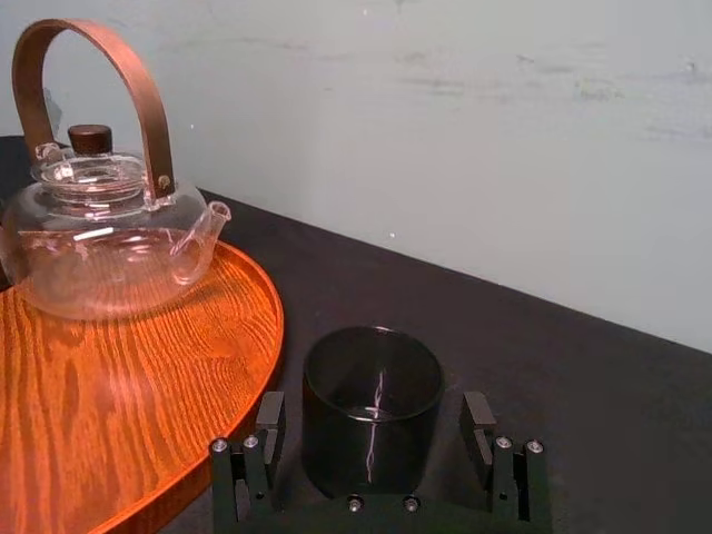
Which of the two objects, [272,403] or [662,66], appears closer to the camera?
[272,403]

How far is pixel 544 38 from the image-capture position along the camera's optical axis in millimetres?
331

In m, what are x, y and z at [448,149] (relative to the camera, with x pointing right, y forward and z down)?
(0.083, 0.402, -0.114)

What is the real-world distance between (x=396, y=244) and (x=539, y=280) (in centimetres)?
14.6

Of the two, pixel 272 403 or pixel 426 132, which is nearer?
pixel 272 403

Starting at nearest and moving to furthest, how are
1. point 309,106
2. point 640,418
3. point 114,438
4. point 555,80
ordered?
point 114,438 < point 640,418 < point 555,80 < point 309,106

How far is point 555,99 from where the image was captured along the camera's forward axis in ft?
1.125

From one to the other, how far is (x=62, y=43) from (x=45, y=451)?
2.146 ft

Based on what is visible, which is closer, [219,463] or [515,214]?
[219,463]

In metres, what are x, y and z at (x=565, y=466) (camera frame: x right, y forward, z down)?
(0.114, 0.239, 0.106)

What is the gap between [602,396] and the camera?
29.2cm

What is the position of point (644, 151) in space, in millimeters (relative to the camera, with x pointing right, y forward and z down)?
(215, 326, -92)

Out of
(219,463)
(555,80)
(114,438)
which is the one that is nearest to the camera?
(219,463)

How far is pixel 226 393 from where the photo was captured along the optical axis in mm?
263

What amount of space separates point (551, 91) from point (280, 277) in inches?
10.76

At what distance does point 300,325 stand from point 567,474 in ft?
0.658

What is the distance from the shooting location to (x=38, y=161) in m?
0.321

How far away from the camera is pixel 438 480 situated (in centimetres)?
22.6

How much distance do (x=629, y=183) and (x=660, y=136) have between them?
0.125 feet

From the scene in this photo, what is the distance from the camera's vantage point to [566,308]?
389 mm

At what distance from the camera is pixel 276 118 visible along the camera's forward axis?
48.5 cm

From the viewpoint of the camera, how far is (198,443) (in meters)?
0.230

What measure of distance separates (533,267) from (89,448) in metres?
0.360
